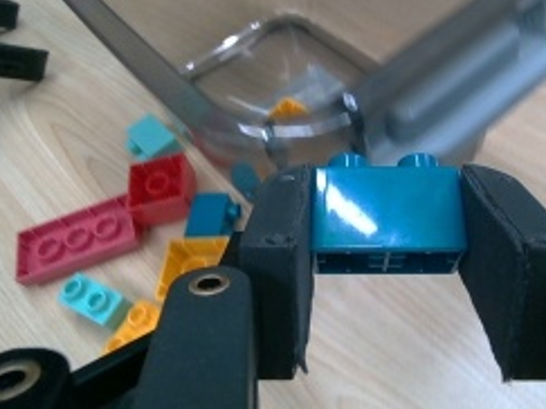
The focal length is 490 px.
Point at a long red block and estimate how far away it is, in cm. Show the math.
Position in the image: (95, 234)
Edge pixels: (20, 262), (133, 220)
Apparent size = √((133 − 20)² + (262 − 220)²) = 121 px
Physical size ≈ 6.3 cm
Distance from the camera = focal length × physical size ÷ apparent size = 490 × 6.3 ÷ 121 = 25.5 cm
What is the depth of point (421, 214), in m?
0.09
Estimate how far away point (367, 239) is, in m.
0.09
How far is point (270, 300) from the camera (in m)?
0.07
